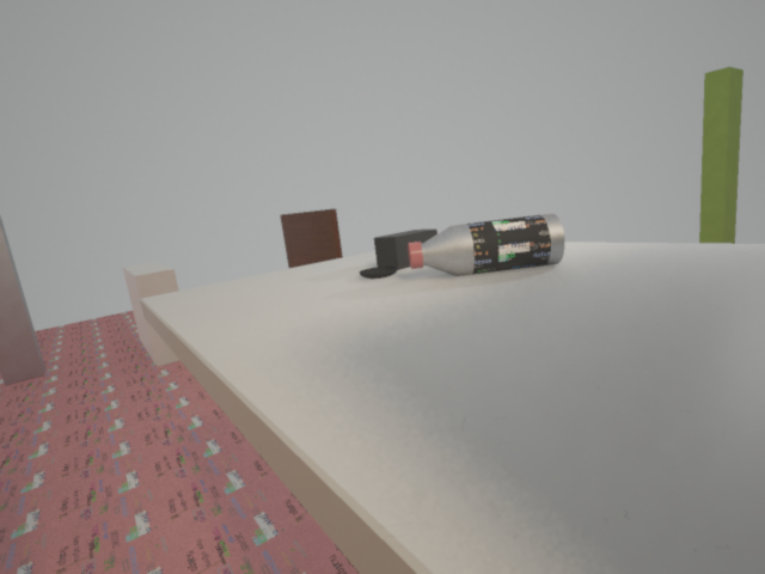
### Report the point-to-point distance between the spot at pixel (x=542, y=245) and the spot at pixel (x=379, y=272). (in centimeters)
about 20.8 centimetres

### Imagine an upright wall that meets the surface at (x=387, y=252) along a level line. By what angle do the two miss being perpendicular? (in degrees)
about 90°

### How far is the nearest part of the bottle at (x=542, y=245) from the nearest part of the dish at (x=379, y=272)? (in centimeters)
about 3.7 centimetres

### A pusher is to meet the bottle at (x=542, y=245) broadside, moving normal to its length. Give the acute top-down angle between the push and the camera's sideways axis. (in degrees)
about 90°

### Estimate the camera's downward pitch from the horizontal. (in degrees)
about 11°

